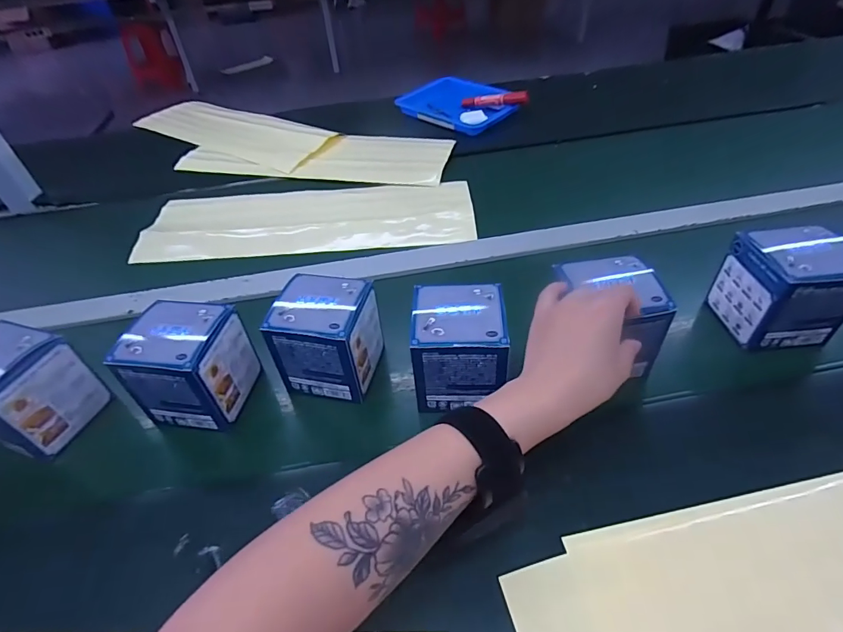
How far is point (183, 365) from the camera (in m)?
0.381
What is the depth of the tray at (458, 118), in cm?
91.1
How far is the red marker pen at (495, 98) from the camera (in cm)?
89.0
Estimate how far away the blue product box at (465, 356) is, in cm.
41.7
